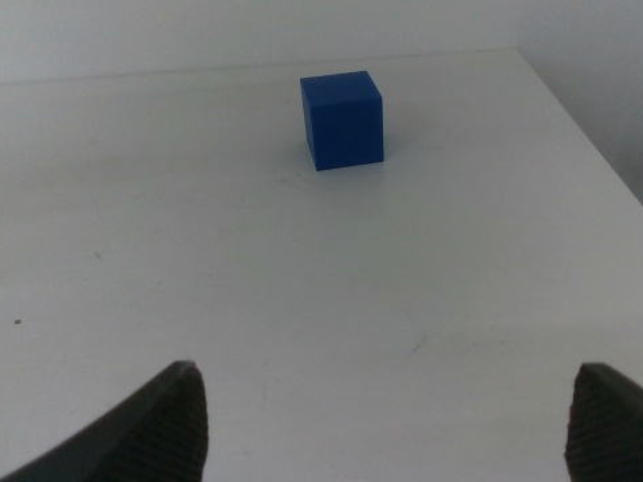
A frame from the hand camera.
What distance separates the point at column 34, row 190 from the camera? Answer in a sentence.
The point at column 34, row 190 sits 17.8 inches from the camera.

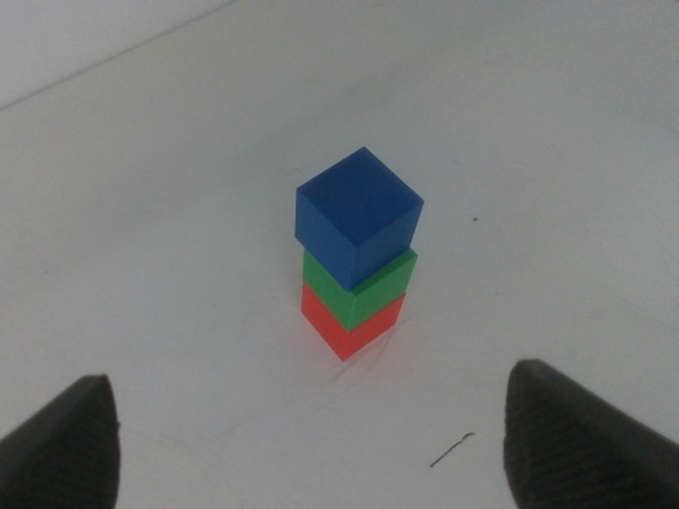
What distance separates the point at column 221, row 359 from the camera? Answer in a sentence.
The point at column 221, row 359 sits 18.0 inches from the camera.

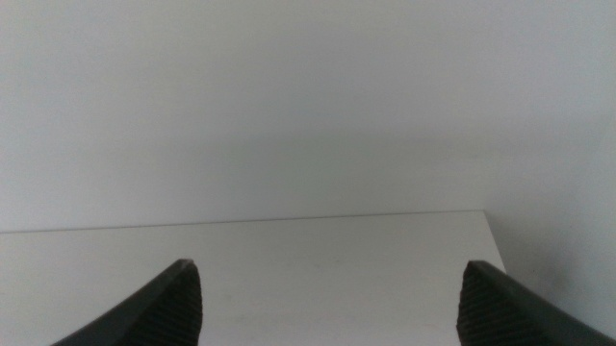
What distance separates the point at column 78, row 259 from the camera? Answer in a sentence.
The point at column 78, row 259 sits 26.8 inches from the camera.

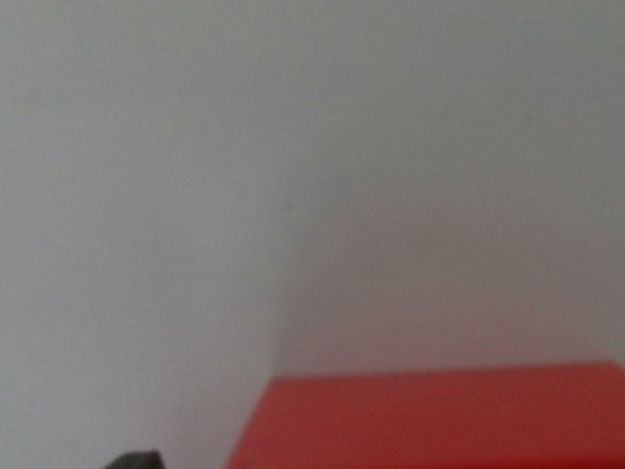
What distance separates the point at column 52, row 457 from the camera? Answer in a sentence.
The point at column 52, row 457 sits 6.2 inches from the camera.

